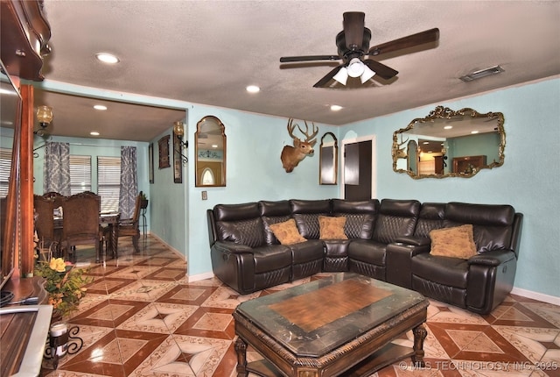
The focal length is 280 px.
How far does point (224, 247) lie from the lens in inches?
134

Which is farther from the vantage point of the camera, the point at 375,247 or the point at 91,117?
the point at 91,117

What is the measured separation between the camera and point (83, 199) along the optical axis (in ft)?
15.0

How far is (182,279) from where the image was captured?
3.90 meters

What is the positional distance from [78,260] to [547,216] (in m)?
6.77

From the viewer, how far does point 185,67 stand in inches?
103

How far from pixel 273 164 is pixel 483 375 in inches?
140

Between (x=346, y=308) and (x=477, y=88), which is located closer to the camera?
(x=346, y=308)

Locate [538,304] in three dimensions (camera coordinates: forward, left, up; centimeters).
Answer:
(302, -279, -125)

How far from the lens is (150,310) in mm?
2926

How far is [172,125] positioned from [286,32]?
3813mm

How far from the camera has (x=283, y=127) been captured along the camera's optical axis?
4758 millimetres

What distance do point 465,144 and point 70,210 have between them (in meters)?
5.92

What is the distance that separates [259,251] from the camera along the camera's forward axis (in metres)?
3.49

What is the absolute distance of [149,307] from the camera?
301cm

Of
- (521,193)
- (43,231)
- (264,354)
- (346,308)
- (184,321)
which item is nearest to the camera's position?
(264,354)

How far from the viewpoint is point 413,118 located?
423 centimetres

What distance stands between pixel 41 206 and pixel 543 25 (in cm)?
608

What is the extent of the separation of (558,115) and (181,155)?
4629 mm

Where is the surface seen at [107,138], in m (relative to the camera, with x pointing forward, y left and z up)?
(6.77, 4.18, 1.20)

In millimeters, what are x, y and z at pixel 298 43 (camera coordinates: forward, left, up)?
(2166, -146, 1122)

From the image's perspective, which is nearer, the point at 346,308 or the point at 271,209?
the point at 346,308

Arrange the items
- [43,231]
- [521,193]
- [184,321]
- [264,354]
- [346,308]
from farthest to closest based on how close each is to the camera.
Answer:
[43,231] > [521,193] > [184,321] > [346,308] > [264,354]
